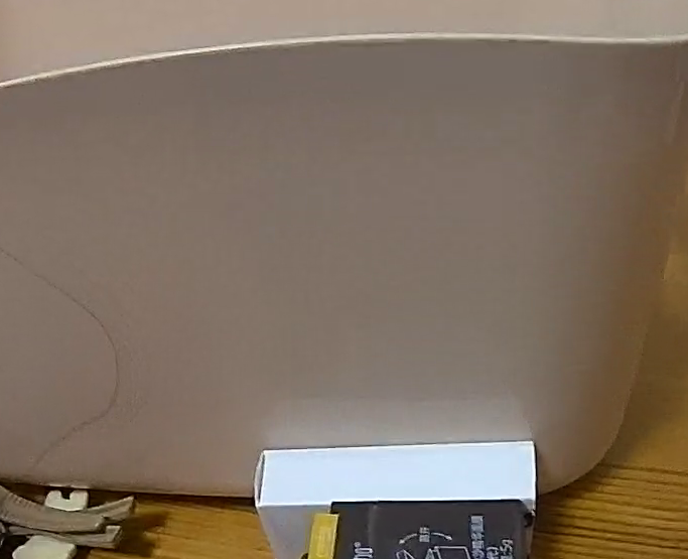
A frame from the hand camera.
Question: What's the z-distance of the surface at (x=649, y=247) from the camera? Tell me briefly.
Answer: The camera is 0.132 meters from the surface at (x=649, y=247).

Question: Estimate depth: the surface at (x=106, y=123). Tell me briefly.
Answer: Its depth is about 0.119 meters.

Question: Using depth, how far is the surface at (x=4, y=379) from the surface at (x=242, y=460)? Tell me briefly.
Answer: I'd say 0.060 meters.

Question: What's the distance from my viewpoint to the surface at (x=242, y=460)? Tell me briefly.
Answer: About 0.166 meters.

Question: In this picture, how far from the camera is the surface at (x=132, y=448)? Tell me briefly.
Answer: The camera is 0.171 meters from the surface at (x=132, y=448).

